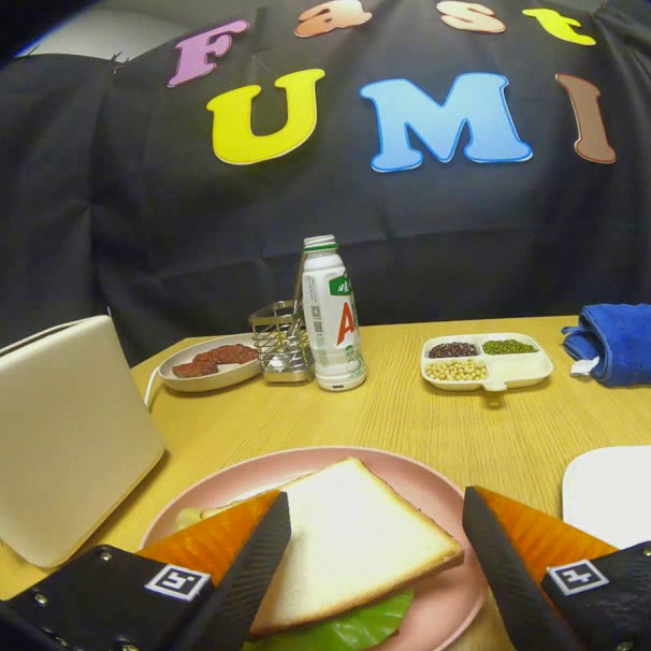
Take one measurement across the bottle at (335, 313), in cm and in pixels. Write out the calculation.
Actual size ≈ 6.3 cm
Edge pixels: (304, 318), (356, 310)
Size in the image = √((356 − 304)² + (318 − 310)²) = 53 px
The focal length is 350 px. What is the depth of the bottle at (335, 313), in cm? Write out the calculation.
Distance = focal length × actual size ÷ size in the image = 350 × 6.3 ÷ 53 = 41.6 cm
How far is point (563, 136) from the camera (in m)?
0.56
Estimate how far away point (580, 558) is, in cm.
7.6
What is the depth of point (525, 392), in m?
0.38
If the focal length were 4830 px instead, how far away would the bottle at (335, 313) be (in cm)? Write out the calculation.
Distance = focal length × actual size ÷ size in the image = 4830 × 6.3 ÷ 53 = 574.1 cm
